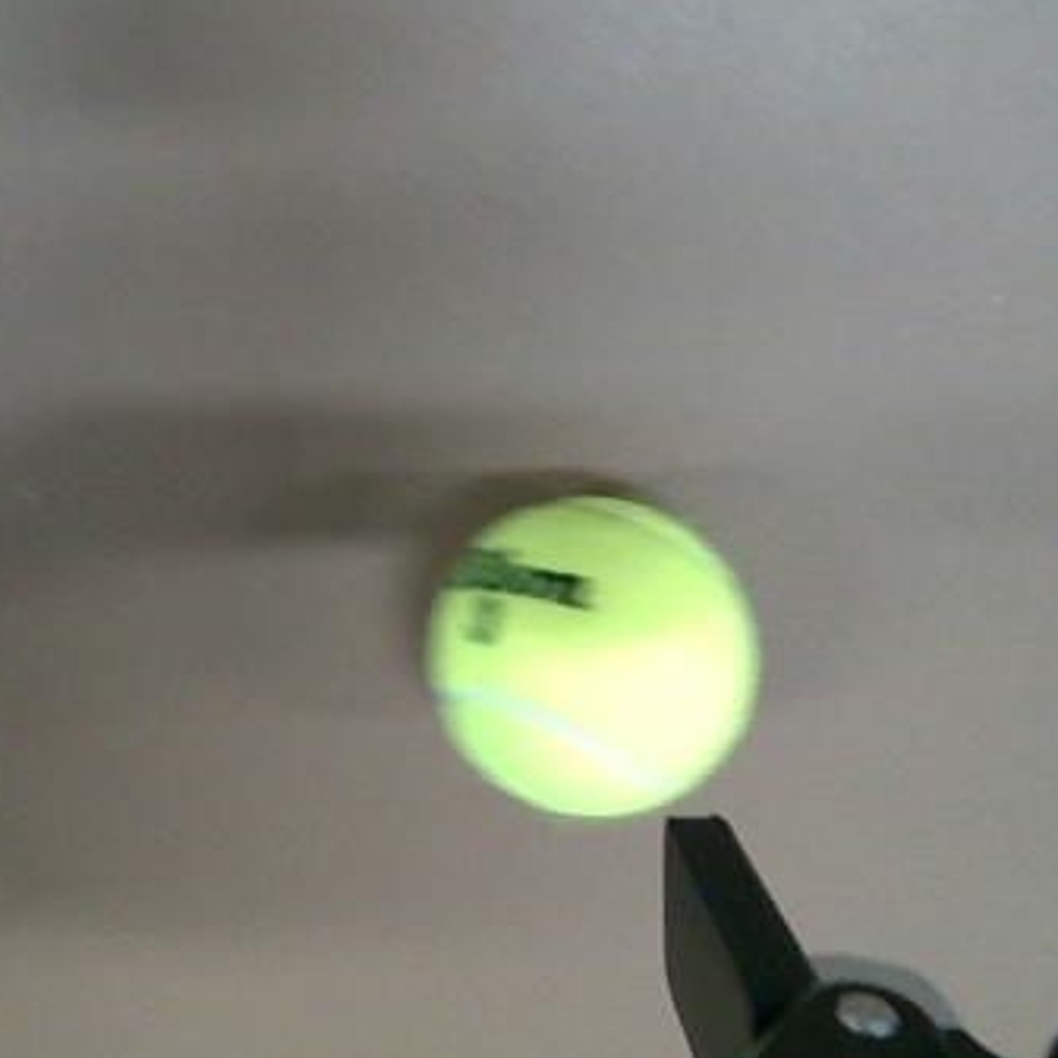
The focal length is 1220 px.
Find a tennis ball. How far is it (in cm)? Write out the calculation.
Location: (596, 653)
Opposite edges: (591, 495), (591, 817)
Size in the image = 817 - 495 = 322 px
Real size ≈ 6.8 cm
Depth = focal length × real size / size in the image = 1220 × 6.8 / 322 = 25.8 cm
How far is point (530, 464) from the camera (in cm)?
28.9
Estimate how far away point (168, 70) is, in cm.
26.1
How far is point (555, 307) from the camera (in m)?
0.276
